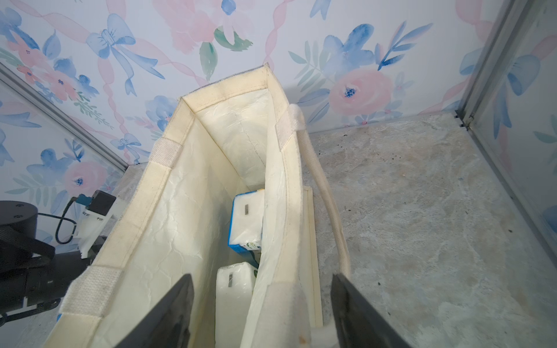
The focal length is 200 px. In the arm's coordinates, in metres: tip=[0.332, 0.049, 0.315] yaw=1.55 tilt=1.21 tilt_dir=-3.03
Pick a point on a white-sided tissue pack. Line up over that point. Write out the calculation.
White-sided tissue pack: at (248, 204)
Where the gripper would land: (329, 337)
Offset right in the image ≈ -0.092 m
Offset up in the image ≈ 0.163 m
Image right, in the arm's axes = (cos(yaw), sin(yaw)) = (cos(1.55), sin(1.55)) = (0.021, 1.000)
Image up, in the arm's axes = (-sin(yaw), cos(yaw)) = (-1.000, 0.021)
Move = offset right · image right + offset up · image up = -0.092 · (0.021, 1.000) + 0.163 · (-1.000, 0.021) = (-0.165, -0.089) m
New position = tip + move = (0.332, 0.049) + (-0.165, -0.089) = (0.167, -0.040) m
Distance to move = √((-0.165)² + (-0.089)²) = 0.187 m
Lined up to begin with (within 0.02 m)? 0.187 ≥ 0.02, so no
